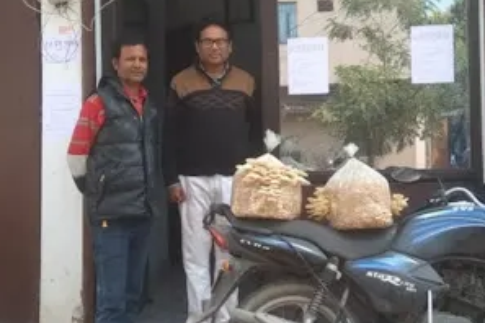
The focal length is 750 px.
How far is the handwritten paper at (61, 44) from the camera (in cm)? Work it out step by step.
Opposite edges: (61, 24), (61, 63)
Actual size ≈ 24.6 cm
Size in pixels = 63 - 24 = 39 px
Distance from the camera = focal length * actual size / size in pixels = 750 * 24.6 / 39 = 473.1 cm
